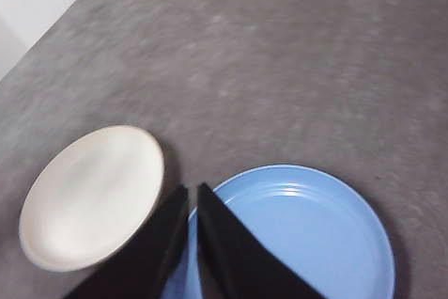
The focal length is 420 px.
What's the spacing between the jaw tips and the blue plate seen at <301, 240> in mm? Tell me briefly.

Distance from the claw tips to the blue plate seen at <301, 240> is estimated at 316mm.

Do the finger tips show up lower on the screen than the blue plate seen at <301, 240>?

No.

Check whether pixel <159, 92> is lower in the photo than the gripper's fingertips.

No.

